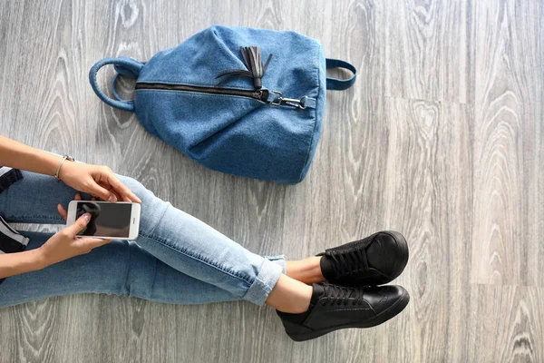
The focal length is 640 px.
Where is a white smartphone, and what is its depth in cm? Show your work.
Position in the image: (106, 219)
Edge pixels: (68, 213), (139, 223)
Apparent size = sqrt((139 - 68)^2 + (223 - 213)^2) = 72 px
Physical size: about 12.8 cm
Depth = focal length * physical size / apparent size = 640 * 12.8 / 72 = 113.8 cm
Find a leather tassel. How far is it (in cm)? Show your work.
Position in the image: (250, 65)
Edge pixels: (219, 83), (271, 54)
Apparent size = sqrt((271 - 219)^2 + (83 - 54)^2) = 60 px
Physical size: about 11.6 cm
Depth = focal length * physical size / apparent size = 640 * 11.6 / 60 = 123.7 cm
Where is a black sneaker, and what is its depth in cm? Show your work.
Position in the image: (344, 309)
Edge pixels: (283, 323), (409, 295)
Apparent size = sqrt((409 - 283)^2 + (323 - 295)^2) = 129 px
Physical size: about 25.5 cm
Depth = focal length * physical size / apparent size = 640 * 25.5 / 129 = 126.5 cm
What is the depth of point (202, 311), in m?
1.356
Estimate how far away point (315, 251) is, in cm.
137.9
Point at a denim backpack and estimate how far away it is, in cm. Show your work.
Position in the image: (234, 99)
Edge pixels: (91, 84), (323, 108)
Apparent size = sqrt((323 - 91)^2 + (108 - 84)^2) = 233 px
Physical size: about 46.7 cm
Depth = focal length * physical size / apparent size = 640 * 46.7 / 233 = 128.3 cm
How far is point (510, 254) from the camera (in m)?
1.416
